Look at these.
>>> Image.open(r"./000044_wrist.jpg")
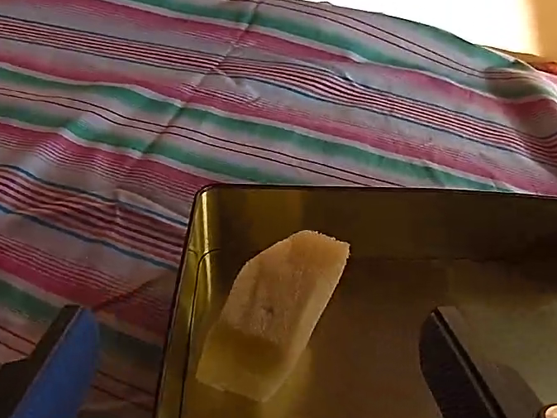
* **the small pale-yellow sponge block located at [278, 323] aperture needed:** 3.5 cm
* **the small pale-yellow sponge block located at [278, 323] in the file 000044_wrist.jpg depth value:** 18.2 cm
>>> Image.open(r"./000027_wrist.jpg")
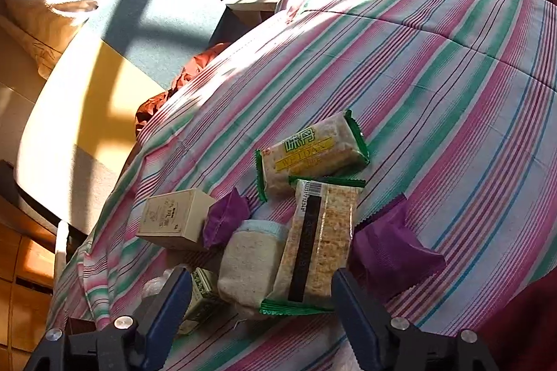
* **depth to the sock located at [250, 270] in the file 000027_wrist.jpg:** 18.2 cm
